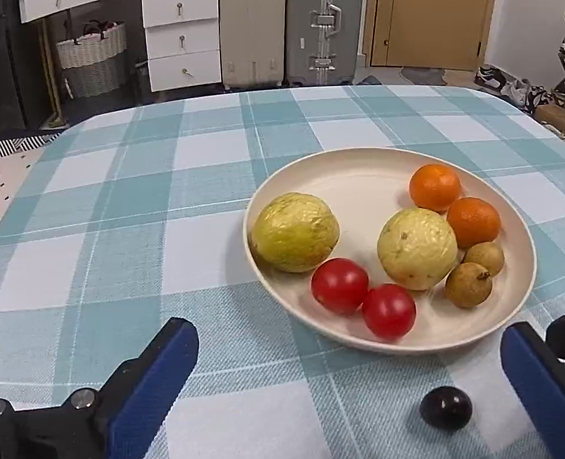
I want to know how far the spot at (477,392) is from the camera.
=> 18.5 centimeters
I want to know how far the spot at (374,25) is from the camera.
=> 216.6 centimeters
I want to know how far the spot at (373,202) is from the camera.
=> 32.2 centimeters
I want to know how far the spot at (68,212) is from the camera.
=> 34.7 centimeters
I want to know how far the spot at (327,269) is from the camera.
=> 23.3 centimeters
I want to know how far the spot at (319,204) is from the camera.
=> 25.0 centimeters
